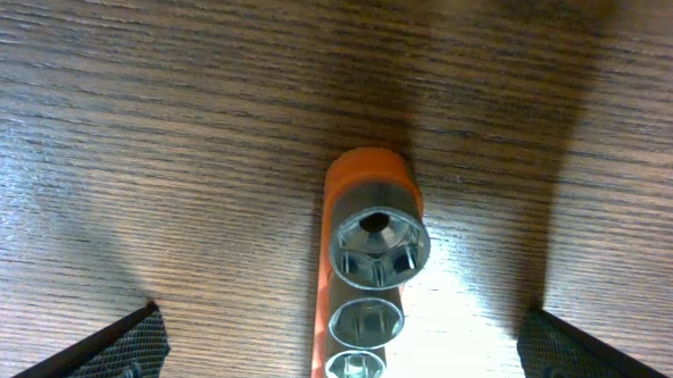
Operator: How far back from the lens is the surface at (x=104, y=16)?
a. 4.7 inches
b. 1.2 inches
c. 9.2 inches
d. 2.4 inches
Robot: d.
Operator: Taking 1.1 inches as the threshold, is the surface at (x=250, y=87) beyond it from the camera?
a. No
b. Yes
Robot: b.
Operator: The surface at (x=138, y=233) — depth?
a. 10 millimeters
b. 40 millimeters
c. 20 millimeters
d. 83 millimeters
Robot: d.
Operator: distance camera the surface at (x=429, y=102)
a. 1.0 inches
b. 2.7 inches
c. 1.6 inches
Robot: b.
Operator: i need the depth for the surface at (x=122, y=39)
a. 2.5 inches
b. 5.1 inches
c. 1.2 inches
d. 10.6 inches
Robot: a.
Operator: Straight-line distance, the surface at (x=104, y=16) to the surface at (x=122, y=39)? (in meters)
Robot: 0.004 meters
